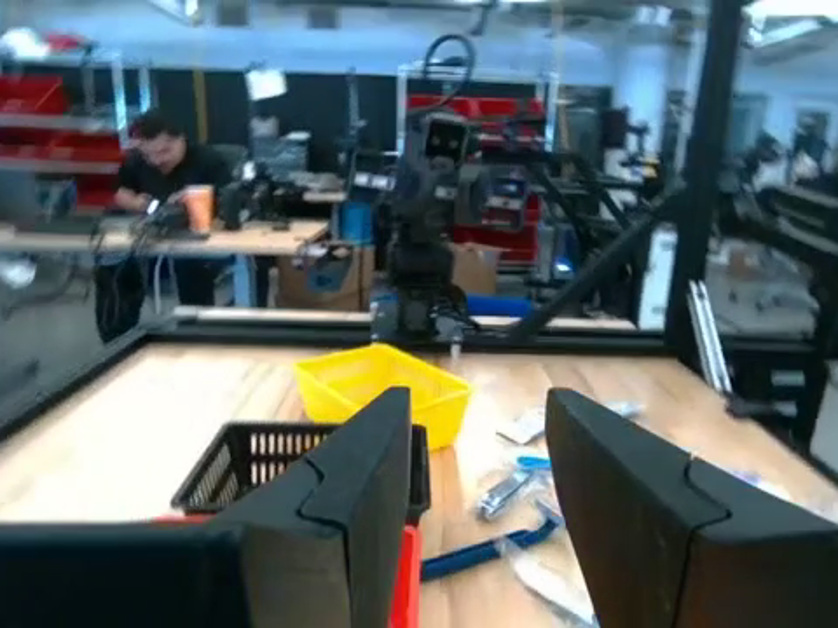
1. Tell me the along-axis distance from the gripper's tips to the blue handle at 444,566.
Close to 18.3 cm.
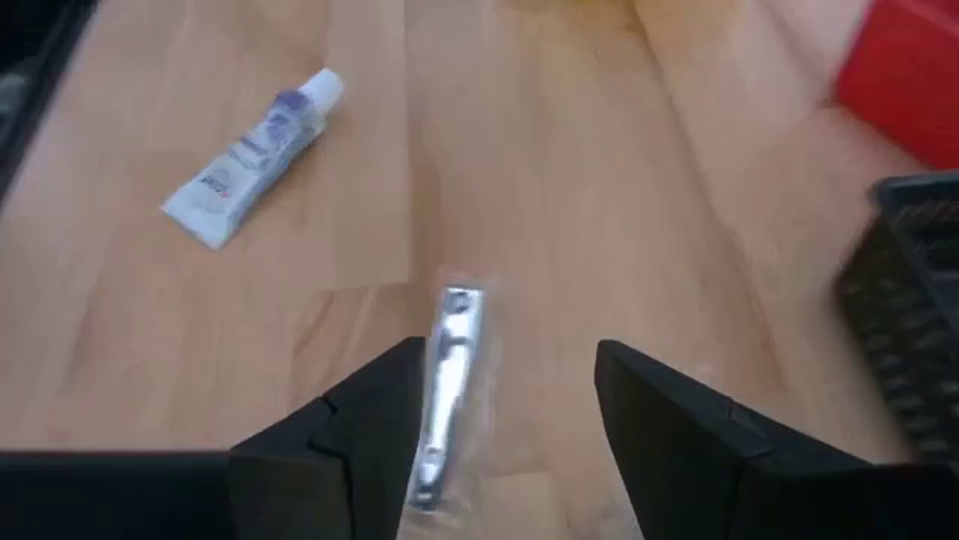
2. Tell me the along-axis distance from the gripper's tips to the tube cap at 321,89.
Close to 15.6 cm.
